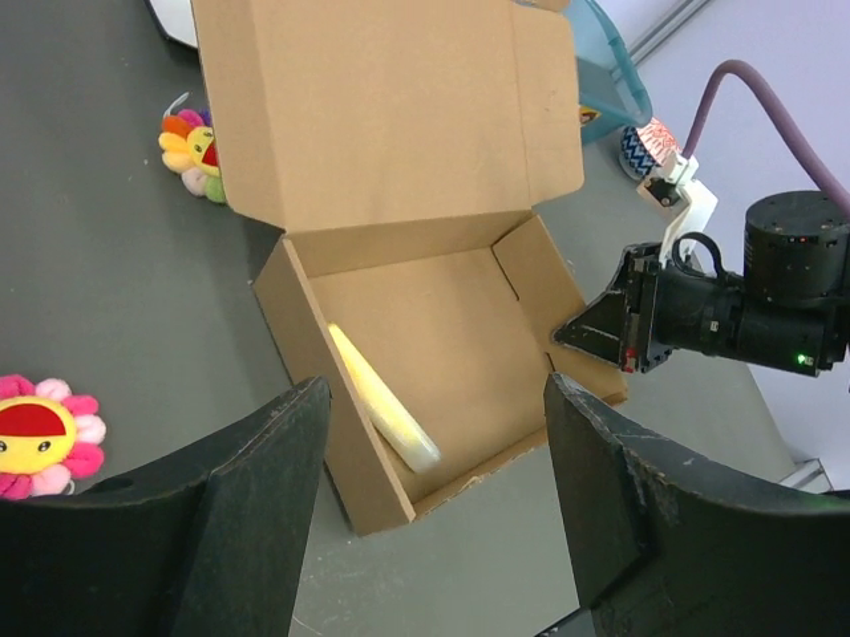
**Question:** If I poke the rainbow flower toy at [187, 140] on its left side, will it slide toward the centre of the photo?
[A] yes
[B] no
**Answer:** [A] yes

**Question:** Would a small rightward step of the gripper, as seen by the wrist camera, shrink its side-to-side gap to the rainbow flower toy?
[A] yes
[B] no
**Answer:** [B] no

